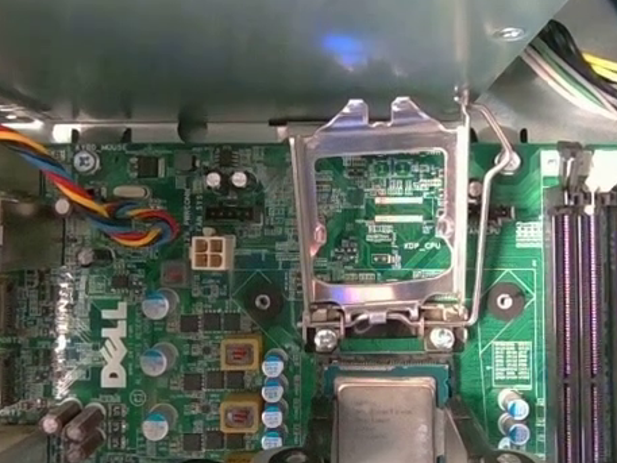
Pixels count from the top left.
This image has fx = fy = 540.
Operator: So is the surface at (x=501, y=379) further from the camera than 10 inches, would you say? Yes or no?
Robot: No.
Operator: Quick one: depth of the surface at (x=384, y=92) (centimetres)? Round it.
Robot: 14 centimetres.
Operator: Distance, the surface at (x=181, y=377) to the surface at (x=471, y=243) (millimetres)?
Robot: 98 millimetres.
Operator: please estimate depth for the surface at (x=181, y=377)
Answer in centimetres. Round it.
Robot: 17 centimetres.
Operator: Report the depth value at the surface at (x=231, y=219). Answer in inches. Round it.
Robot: 6 inches.
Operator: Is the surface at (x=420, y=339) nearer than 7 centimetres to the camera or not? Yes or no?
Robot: No.
